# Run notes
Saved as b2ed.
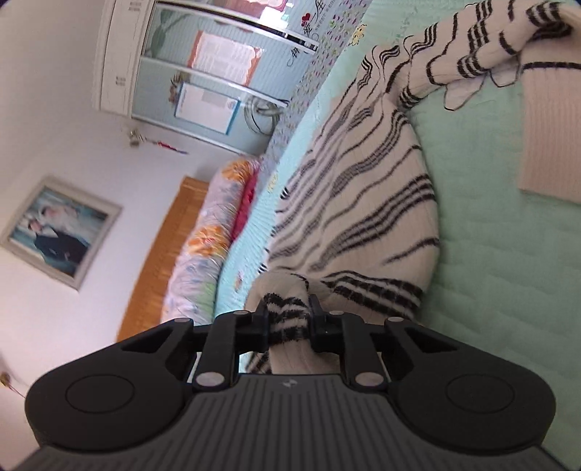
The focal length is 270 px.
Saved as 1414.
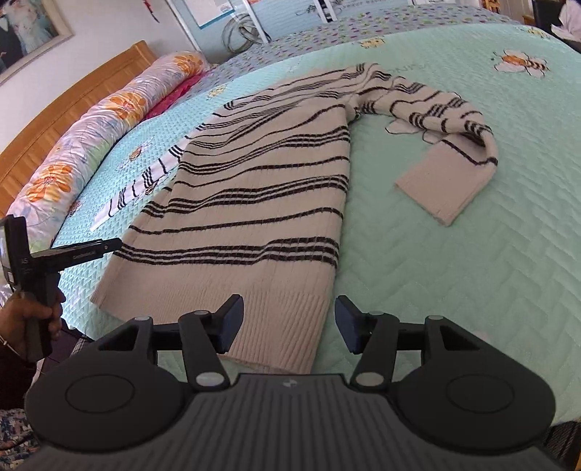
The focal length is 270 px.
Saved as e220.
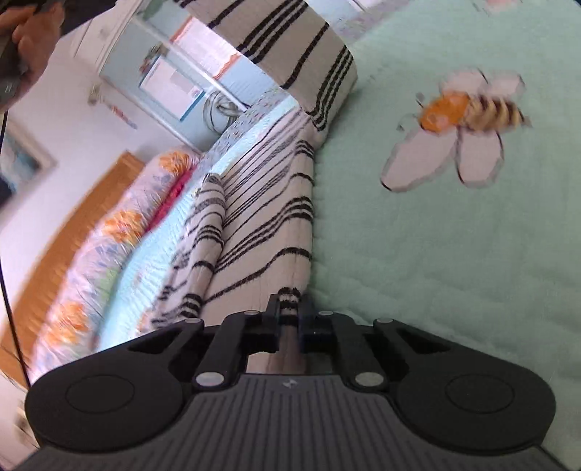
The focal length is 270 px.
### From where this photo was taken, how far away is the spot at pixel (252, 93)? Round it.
About 2.1 m.

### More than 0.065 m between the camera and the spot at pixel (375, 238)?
Yes.

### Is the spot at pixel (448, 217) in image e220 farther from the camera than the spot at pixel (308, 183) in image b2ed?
No.

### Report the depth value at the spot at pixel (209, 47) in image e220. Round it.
About 1.8 m.

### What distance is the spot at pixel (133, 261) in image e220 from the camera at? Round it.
About 1.0 m.

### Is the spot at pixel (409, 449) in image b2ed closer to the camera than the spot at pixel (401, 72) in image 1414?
Yes.

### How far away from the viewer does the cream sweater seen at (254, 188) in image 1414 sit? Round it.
About 0.3 m.

